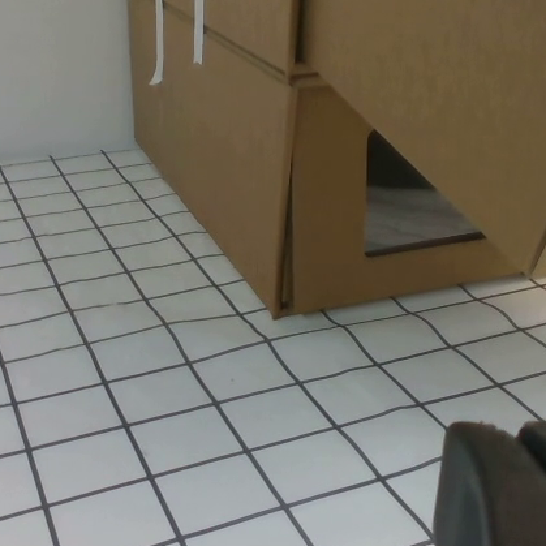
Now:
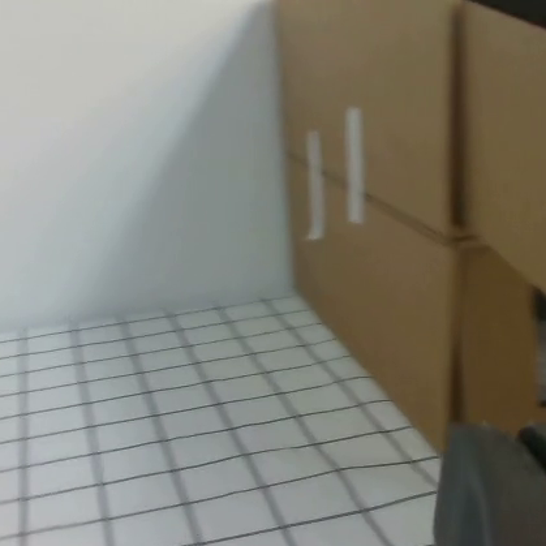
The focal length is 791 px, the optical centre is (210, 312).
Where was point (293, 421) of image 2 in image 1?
[124, 277]
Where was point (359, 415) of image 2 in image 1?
[190, 269]
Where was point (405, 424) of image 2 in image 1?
[237, 277]
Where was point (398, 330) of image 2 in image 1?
[231, 180]
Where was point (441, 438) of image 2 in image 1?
[270, 290]
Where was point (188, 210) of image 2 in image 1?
[12, 46]
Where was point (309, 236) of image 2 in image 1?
[152, 81]
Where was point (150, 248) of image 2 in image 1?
out of view
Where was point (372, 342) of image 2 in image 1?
[207, 194]
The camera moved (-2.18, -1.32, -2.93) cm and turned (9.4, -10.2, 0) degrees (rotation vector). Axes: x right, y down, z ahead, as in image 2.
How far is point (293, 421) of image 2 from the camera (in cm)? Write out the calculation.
Match in image 1: (124, 277)
Lens distortion: small
Without the rotation = (124, 277) rotated by (-9.4, 10.2, 0) degrees = (265, 407)
Parallax in x = 265 - 293 = -28 px
Pixels from centre = 265 - 210 = 55 px
Depth = (focal length * move right - pixels from centre * move ahead) / parallax = (791 * (-2.18) - 55 * (-2.93)) / (-28) = (-1724.38 - (-161.15)) / (-28) = -1563.23 / (-28) = 55.8 cm
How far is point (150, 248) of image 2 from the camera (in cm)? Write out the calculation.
Match in image 1: out of view, so can't triangulate
Depth by eye ~ 75.7 cm
